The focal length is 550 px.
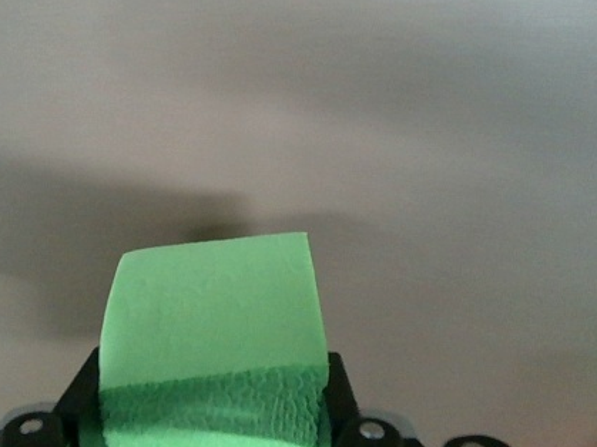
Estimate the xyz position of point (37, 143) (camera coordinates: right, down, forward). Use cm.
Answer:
(-9.4, -2.9, 19.0)

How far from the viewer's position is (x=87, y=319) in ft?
0.747

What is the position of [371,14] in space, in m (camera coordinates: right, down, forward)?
(0.025, -0.071, 0.187)

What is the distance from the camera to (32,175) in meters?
0.195

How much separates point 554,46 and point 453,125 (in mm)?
44

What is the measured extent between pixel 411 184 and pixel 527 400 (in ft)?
0.463

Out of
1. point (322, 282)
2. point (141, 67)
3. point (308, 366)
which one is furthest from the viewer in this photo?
point (322, 282)

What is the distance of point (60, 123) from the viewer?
18.8 cm

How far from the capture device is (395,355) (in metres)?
0.261

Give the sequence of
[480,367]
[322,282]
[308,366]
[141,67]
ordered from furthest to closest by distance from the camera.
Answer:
[480,367], [322,282], [141,67], [308,366]

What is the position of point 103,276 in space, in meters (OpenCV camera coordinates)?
(-0.079, 0.022, 0.219)

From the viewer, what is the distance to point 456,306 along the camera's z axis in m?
0.253

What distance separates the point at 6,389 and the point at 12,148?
11.6 centimetres

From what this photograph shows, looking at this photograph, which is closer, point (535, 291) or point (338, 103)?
point (338, 103)

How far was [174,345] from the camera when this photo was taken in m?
0.141

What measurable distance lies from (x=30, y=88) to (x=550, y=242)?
0.215 metres

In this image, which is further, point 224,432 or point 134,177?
point 134,177

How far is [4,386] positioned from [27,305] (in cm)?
4.7

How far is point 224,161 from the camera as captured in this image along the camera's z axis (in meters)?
0.204

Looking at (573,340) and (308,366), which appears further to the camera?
(573,340)

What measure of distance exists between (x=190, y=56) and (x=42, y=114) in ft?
0.186

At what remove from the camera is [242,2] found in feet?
0.585

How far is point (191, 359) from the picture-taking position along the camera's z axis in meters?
0.138
